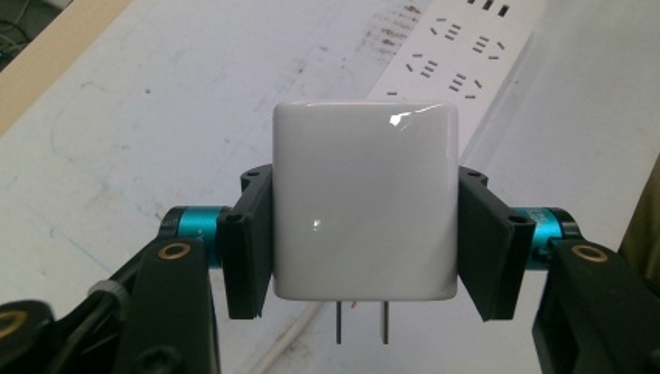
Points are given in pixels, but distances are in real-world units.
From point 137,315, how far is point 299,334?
8.31 inches

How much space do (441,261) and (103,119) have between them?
345mm

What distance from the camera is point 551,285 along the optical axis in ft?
0.23

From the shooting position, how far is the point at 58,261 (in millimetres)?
279

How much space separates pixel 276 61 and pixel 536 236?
29.4cm

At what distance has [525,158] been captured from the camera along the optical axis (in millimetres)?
274

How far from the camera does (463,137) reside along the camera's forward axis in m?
0.25

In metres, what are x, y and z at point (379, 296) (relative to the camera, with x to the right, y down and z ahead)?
(0.013, 0.029, 0.090)

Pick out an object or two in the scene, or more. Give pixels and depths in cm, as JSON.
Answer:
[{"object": "white square plug adapter", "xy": [363, 200], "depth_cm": 8.9}, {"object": "power strip", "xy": [464, 47], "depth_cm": 27.7}]

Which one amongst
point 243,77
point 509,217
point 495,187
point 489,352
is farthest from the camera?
point 243,77

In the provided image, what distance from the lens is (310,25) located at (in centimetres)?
33.1

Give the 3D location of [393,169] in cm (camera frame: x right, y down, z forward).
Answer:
(1.6, -0.5, 8.8)

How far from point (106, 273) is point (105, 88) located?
18.1 cm

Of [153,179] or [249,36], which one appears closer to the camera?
[153,179]

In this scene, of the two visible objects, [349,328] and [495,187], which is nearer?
[349,328]

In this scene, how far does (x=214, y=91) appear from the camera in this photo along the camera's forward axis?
318 mm

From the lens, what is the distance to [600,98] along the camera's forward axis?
284mm

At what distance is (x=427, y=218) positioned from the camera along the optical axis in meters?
0.09
